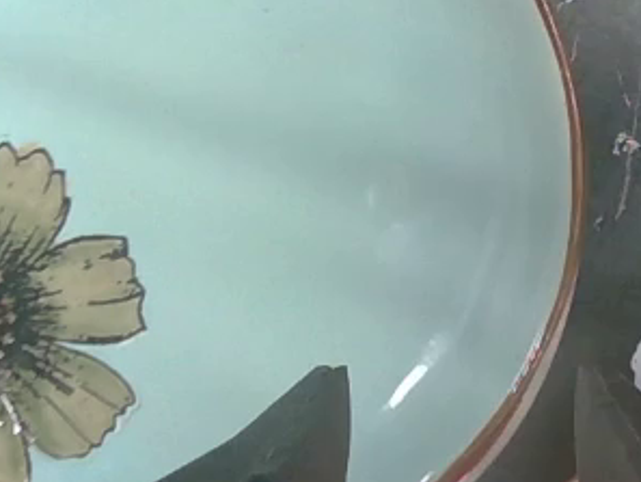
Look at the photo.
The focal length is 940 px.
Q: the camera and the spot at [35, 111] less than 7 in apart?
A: No
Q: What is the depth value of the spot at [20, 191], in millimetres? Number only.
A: 260
